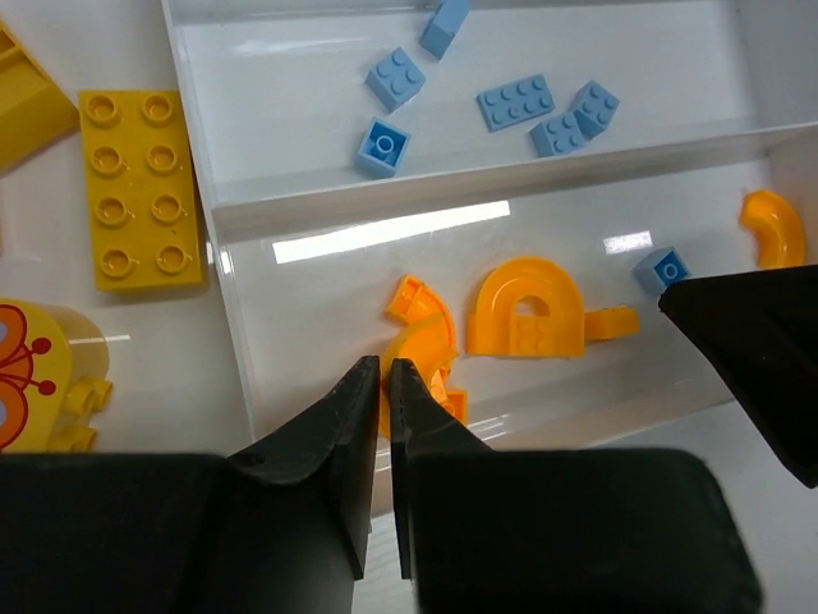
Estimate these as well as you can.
will need to grip the small light blue lego seen at <513, 102>, how wide is it
In centimetres, please.
1.6 cm
Depth reading at the small light blue brick seen at <662, 269>? In centimetres, please.
21.4 cm
